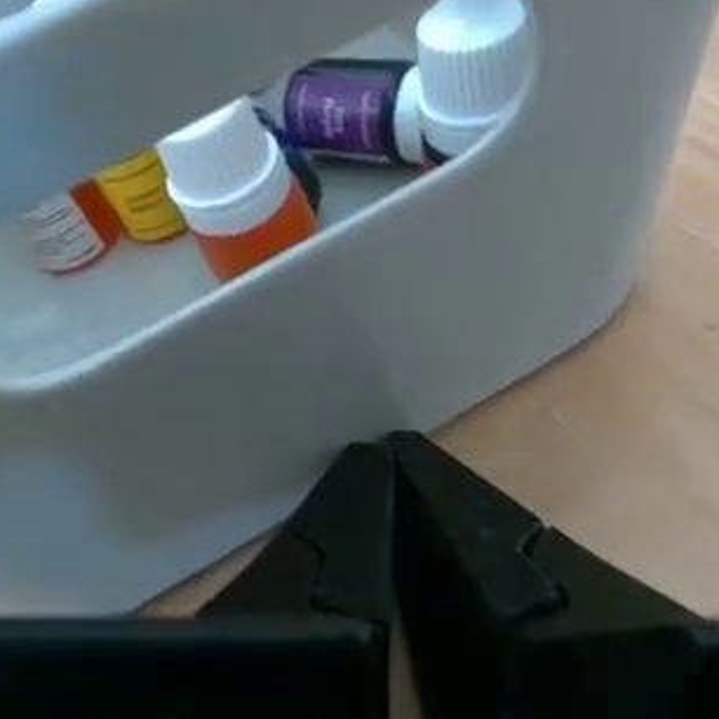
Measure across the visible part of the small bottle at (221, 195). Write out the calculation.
Actual size ≈ 1.8 cm
Opposite edges: (186, 215), (286, 161)
Size in pixels = √((286 − 186)² + (215 − 161)²) = 114 px
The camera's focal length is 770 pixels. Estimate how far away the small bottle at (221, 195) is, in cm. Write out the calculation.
Distance from the camera = focal length × actual size / size in pixels = 770 × 1.8 / 114 = 12.2 cm
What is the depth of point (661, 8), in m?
0.073
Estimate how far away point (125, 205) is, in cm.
14.9
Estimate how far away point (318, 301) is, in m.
0.080
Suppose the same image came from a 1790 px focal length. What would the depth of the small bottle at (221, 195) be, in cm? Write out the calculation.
Distance from the camera = focal length × actual size / size in pixels = 1790 × 1.8 / 114 = 28.3 cm
